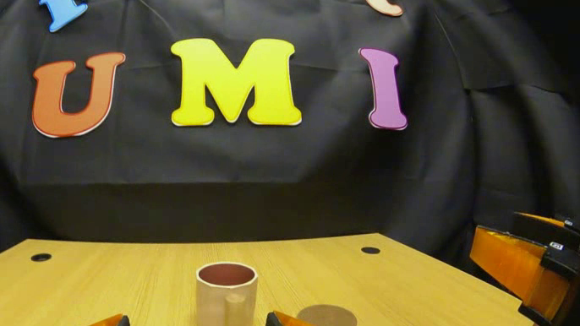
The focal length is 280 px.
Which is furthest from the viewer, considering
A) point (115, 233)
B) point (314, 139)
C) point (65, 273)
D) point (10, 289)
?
point (314, 139)

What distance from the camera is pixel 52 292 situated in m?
0.265

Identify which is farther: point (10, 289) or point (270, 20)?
point (270, 20)

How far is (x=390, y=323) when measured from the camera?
32.5 cm

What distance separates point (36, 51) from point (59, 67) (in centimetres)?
14.4

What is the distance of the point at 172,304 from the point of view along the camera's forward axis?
0.331 metres

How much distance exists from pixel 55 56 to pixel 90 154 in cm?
41.8

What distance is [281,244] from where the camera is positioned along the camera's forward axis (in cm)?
67.6

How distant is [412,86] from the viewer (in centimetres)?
86.3

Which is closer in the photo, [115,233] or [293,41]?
[115,233]

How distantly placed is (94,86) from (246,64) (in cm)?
43.2

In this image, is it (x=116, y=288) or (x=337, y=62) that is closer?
(x=116, y=288)

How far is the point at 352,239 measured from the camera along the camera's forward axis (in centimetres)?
75.2

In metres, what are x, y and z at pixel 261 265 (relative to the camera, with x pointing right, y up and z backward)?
(-0.050, -0.240, -0.524)

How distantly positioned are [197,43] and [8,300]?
83.6cm

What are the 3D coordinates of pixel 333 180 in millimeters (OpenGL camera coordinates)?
(125, -51, -764)

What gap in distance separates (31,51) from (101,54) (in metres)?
0.273

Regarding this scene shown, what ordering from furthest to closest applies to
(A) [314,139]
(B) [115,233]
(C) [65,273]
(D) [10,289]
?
1. (A) [314,139]
2. (B) [115,233]
3. (C) [65,273]
4. (D) [10,289]

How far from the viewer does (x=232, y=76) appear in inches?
27.87

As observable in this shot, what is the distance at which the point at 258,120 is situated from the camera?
710mm

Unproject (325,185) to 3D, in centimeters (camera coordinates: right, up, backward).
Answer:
(10.0, -6.7, -75.5)

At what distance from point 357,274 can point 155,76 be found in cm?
74.1

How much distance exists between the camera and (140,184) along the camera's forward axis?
1.946 feet
